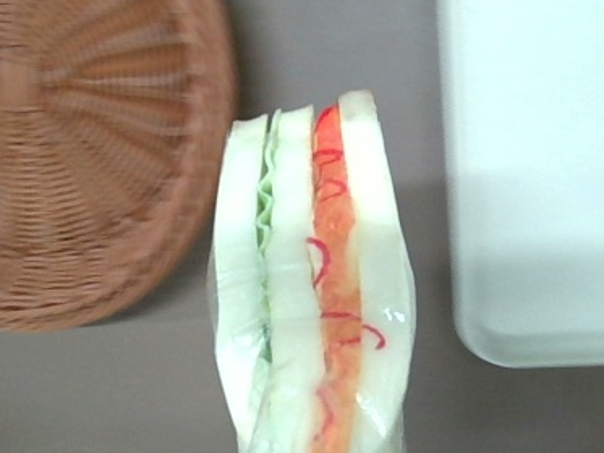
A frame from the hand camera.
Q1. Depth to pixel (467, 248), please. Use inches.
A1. approximately 14.9 inches

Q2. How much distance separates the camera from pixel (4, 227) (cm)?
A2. approximately 43.4 centimeters

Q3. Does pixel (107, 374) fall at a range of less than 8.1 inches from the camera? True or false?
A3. false

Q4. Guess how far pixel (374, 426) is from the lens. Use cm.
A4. approximately 13.4 centimeters

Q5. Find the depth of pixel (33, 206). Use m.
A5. approximately 0.425 meters

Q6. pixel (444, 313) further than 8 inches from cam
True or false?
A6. true

